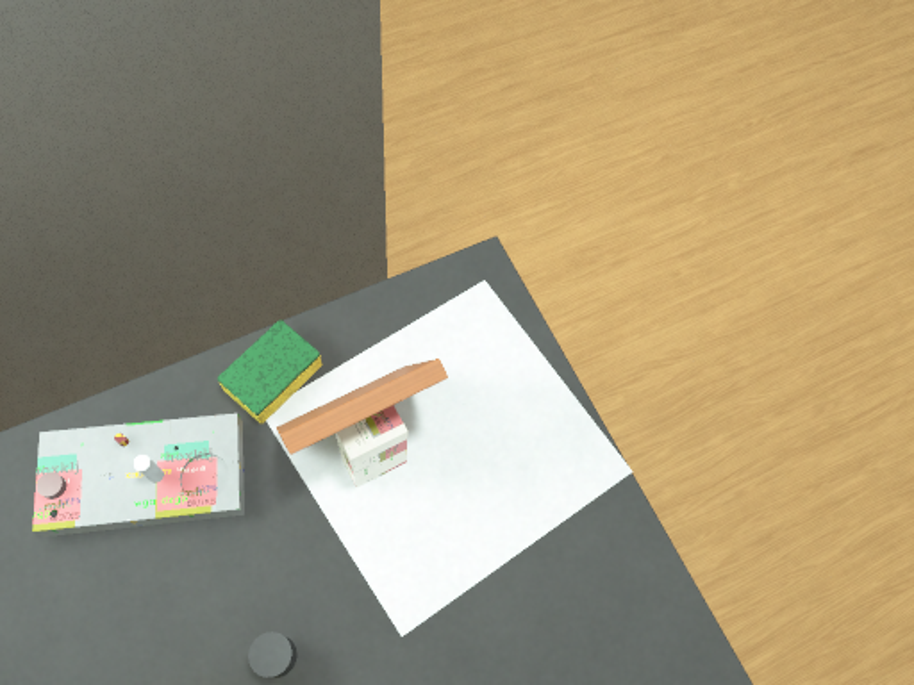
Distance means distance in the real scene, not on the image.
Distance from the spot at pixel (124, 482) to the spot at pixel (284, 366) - 186 mm
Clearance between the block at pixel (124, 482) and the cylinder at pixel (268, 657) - 118 mm
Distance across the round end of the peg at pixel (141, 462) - 15 mm
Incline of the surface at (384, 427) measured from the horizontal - 0 degrees
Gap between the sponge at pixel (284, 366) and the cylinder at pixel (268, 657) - 206 mm
